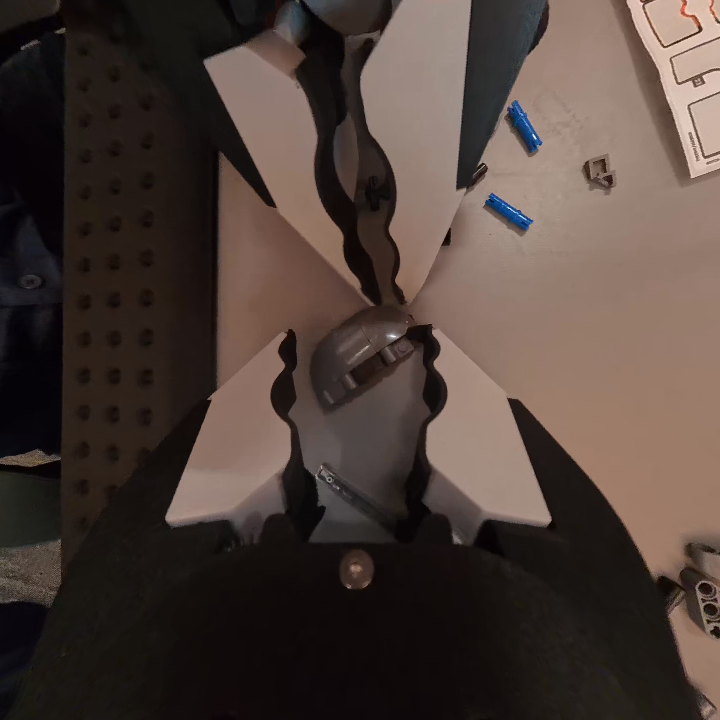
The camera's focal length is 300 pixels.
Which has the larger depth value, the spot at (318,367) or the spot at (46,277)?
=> spot at (46,277)
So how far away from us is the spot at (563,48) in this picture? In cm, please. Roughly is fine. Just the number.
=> 14
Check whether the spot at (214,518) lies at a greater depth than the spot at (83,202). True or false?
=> False.
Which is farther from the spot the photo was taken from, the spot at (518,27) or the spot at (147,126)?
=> spot at (147,126)
